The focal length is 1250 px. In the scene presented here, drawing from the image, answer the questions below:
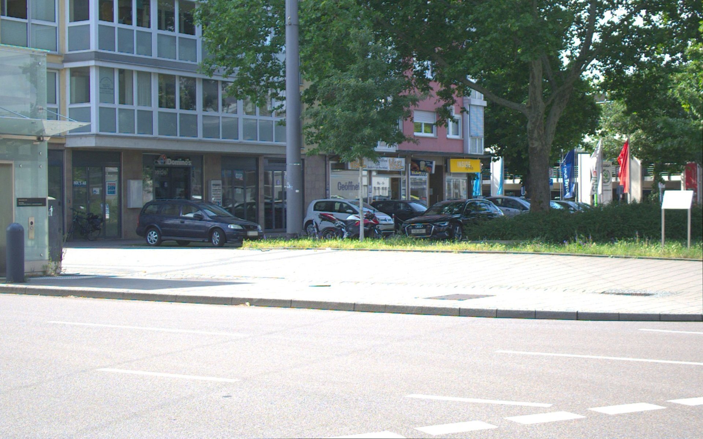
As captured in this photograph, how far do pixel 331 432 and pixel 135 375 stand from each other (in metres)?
3.10

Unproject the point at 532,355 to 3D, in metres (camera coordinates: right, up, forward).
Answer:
(1.69, -1.30, 11.61)

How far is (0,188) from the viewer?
24180 millimetres

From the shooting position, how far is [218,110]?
4849 centimetres

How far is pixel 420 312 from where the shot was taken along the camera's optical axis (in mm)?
16754

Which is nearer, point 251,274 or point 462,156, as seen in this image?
point 251,274

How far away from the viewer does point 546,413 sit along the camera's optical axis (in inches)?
334

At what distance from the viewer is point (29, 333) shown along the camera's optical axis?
45.7 ft

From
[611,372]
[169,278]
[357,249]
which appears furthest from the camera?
[357,249]

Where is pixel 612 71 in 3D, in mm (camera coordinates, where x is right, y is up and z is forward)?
(10094, 5480, 48037)

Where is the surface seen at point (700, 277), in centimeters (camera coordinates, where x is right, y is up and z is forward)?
(632, -110, 2251)

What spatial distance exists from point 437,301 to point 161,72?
2845 centimetres

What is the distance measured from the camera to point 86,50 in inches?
1674

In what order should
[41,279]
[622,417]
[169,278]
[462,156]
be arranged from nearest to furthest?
[622,417] → [41,279] → [169,278] → [462,156]

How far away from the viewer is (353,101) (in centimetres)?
3308

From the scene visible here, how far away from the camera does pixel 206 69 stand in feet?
151

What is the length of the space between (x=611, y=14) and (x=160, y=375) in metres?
36.4

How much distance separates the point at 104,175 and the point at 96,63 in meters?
4.03

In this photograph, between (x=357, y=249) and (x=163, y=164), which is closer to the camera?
(x=357, y=249)

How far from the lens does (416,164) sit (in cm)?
6188

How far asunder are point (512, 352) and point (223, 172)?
37.9 metres

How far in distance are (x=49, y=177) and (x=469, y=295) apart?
9.76 m

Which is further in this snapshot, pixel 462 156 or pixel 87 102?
pixel 462 156
